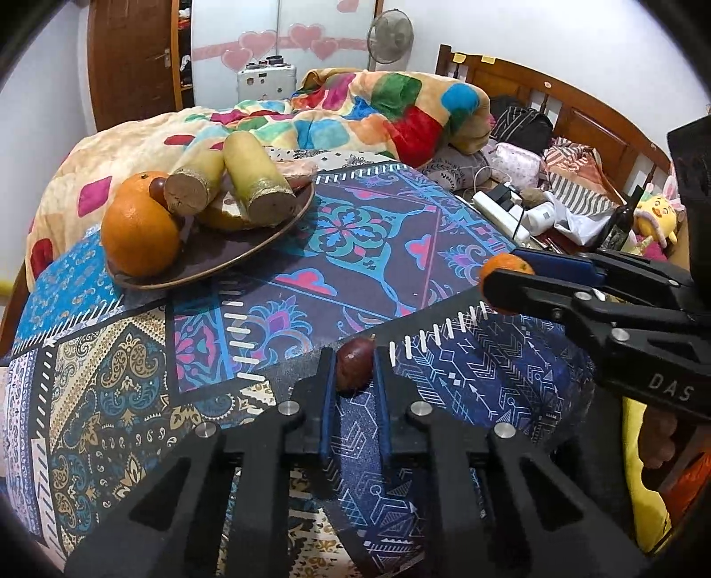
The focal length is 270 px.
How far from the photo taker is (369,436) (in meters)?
0.105

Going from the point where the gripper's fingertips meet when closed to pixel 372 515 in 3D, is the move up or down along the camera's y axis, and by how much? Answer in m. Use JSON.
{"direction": "down", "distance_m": 0.055}

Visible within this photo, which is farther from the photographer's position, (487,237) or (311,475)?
(487,237)

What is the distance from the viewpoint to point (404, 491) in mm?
87

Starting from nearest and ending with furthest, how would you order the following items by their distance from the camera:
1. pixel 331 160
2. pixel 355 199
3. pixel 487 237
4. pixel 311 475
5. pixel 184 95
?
1. pixel 311 475
2. pixel 487 237
3. pixel 355 199
4. pixel 331 160
5. pixel 184 95

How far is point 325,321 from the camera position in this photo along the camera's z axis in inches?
5.86

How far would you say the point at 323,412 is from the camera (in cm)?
7.8

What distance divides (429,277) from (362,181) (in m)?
0.147

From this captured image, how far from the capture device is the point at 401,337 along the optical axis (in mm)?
144

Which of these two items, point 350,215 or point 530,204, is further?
point 530,204

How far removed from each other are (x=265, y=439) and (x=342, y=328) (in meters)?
0.087

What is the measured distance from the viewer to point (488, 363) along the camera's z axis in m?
0.134

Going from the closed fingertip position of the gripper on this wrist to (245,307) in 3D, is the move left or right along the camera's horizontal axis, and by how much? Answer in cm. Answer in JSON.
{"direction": "left", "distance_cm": 6.5}

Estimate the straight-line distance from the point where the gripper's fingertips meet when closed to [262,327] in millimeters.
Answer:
54

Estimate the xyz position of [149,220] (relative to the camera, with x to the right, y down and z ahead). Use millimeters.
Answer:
(-126, -40, 128)

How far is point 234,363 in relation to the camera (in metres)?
0.127

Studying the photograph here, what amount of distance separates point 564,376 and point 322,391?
0.149 metres

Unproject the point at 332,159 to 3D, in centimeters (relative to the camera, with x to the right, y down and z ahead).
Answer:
(-2.7, -14.7, 29.2)

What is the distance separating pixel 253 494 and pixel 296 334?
100mm

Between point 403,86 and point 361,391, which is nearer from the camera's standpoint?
point 361,391

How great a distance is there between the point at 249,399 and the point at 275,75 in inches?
68.62

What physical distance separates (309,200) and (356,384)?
135 millimetres

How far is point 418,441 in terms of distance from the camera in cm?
6.7

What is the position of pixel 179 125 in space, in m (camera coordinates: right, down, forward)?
(-0.490, -0.448, 0.541)

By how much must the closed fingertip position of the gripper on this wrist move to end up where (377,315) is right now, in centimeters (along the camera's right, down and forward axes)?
(1.2, -1.9, 2.4)

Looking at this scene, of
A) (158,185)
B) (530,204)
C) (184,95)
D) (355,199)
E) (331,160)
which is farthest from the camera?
(184,95)

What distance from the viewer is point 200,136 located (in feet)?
1.349
